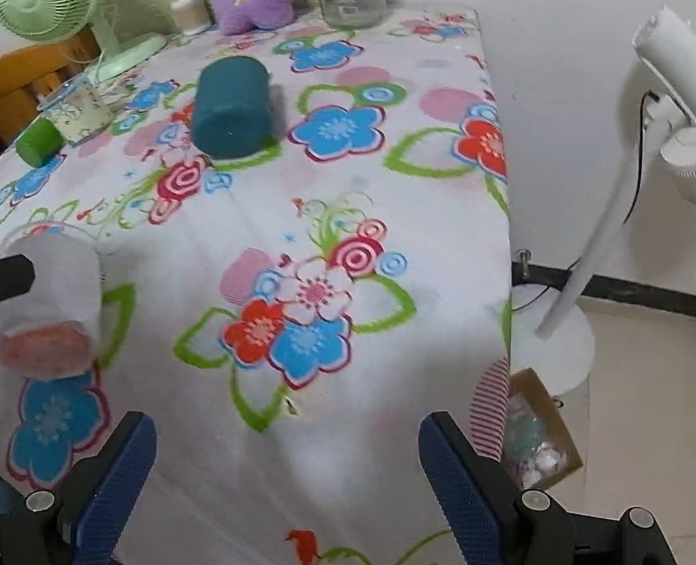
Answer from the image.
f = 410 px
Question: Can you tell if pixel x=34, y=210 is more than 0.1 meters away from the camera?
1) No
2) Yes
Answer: 2

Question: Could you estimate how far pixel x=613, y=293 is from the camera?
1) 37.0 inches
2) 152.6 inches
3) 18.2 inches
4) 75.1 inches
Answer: 1

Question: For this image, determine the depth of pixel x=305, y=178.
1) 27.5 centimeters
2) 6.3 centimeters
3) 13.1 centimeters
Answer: 1

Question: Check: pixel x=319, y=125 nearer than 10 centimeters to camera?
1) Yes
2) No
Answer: 2

